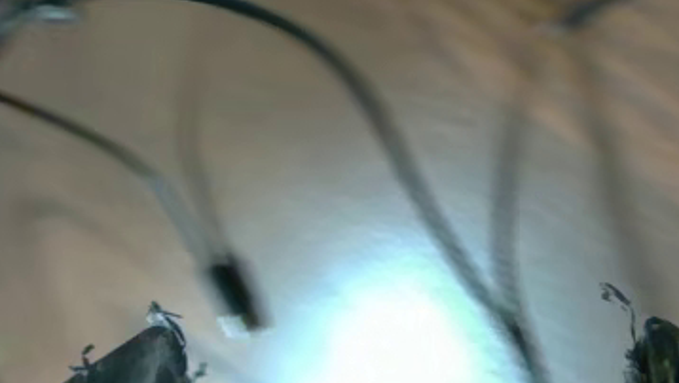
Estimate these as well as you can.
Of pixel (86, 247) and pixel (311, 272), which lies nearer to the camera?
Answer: pixel (311, 272)
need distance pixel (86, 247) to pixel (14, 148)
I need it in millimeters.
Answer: roughly 91 mm
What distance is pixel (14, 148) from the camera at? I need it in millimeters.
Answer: roughly 411 mm
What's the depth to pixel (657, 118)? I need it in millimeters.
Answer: roughly 225 mm
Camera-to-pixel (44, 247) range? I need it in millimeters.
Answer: roughly 397 mm
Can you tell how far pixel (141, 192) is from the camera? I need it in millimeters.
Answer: roughly 356 mm
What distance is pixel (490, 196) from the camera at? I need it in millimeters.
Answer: roughly 258 mm
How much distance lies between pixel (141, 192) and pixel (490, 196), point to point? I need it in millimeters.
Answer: roughly 201 mm
